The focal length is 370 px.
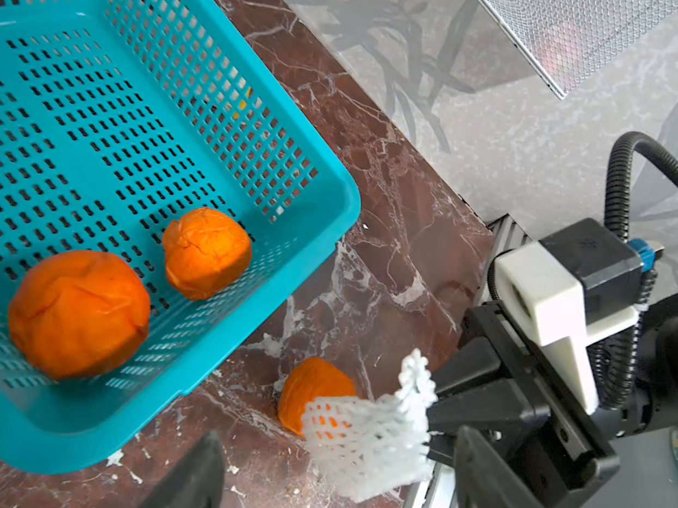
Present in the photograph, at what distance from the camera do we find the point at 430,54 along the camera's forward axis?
561 mm

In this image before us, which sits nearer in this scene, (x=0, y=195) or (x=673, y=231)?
(x=0, y=195)

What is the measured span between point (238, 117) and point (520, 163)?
0.463 m

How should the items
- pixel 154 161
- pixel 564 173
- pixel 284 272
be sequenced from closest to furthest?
pixel 284 272 → pixel 154 161 → pixel 564 173

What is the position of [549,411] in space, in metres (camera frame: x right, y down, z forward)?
(0.105, 0.074, 0.186)

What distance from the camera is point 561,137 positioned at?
1.769ft

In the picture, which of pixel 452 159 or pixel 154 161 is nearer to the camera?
pixel 154 161

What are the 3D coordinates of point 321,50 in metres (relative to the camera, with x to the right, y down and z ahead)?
(-0.026, -0.289, 0.544)

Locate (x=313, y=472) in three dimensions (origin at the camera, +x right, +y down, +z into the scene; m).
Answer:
(-0.021, 0.170, 0.308)

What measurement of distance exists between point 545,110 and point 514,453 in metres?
0.490

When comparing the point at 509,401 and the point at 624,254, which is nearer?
the point at 624,254

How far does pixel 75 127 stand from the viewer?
30.6 centimetres

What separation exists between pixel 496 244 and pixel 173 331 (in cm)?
49.8

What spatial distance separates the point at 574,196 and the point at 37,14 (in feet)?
2.301

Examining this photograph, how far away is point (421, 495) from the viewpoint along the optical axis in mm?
352

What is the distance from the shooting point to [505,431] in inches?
7.33

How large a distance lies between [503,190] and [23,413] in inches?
25.63

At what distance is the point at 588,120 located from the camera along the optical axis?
511mm

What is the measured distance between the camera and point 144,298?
234 mm

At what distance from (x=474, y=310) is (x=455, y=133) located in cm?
45.4

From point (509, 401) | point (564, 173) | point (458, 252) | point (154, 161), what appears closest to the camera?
point (509, 401)

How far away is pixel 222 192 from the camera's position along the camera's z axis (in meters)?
0.358

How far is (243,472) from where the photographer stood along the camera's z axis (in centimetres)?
28.1
